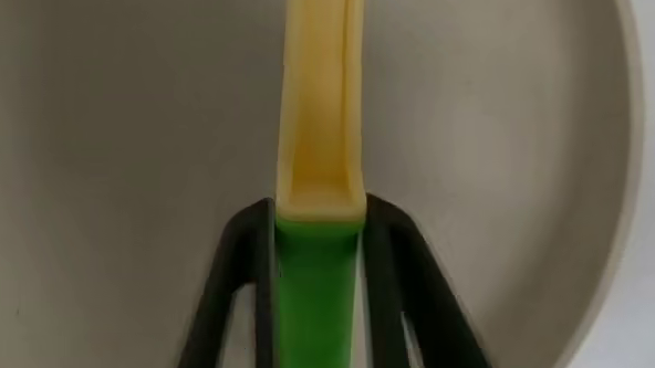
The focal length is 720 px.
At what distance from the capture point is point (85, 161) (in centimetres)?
20.6

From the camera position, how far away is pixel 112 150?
0.21m

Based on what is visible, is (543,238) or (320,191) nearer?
(320,191)

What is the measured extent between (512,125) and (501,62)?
0.02m

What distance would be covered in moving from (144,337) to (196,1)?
0.323 feet

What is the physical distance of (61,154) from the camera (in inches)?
8.08

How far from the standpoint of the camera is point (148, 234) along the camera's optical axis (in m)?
0.21

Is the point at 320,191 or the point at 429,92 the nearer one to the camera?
the point at 320,191

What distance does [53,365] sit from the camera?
202 mm

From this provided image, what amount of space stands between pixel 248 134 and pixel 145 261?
48 mm

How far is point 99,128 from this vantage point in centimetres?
20.6

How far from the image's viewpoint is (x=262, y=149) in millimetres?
210

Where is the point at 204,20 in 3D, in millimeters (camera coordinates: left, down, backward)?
(36, -46, -209)

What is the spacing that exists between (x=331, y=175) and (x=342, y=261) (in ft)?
0.05

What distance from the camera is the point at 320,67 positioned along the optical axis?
4.75 inches

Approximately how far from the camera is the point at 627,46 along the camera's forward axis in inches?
7.37

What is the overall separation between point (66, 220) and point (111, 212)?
13mm

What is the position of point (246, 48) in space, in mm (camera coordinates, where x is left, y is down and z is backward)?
(24, -39, -210)

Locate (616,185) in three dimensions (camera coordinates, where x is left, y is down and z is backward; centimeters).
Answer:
(-7.3, 0.1, -19.3)

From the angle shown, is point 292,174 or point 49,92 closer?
point 292,174

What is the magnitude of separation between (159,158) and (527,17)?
0.11 metres
